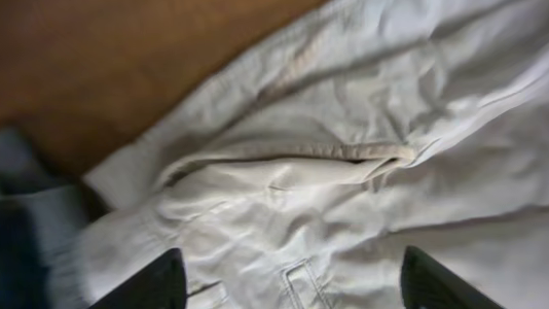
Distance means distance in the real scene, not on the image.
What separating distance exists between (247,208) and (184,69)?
0.110 metres

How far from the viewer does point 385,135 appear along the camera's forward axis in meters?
0.178

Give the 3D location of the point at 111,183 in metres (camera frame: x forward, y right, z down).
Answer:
(0.249, -0.118, 0.021)

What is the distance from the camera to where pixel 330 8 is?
0.733ft

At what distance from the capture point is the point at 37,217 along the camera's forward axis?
0.220m

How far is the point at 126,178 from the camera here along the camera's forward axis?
0.251 metres

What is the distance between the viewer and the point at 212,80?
0.779ft

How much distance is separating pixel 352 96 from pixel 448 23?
3.23 inches

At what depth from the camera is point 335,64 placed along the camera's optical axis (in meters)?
0.215

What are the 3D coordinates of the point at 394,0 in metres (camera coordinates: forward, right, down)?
(0.215, 0.080, -0.103)

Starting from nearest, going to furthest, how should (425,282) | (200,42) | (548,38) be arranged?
(425,282) → (548,38) → (200,42)

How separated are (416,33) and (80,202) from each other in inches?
9.93

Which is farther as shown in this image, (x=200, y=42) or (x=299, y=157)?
(x=200, y=42)

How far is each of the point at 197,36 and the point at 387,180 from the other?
165 millimetres

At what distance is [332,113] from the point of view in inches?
7.66

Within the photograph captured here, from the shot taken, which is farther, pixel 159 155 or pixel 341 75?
pixel 159 155

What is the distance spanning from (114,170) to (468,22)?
262 millimetres

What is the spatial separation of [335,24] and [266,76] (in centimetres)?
5.9

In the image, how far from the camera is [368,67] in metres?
0.203

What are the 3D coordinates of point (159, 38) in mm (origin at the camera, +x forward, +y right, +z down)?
(246, -83, -84)

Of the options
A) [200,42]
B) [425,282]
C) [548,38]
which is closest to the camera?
[425,282]

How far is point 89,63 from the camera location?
0.257 metres

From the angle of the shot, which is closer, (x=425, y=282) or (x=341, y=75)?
(x=425, y=282)
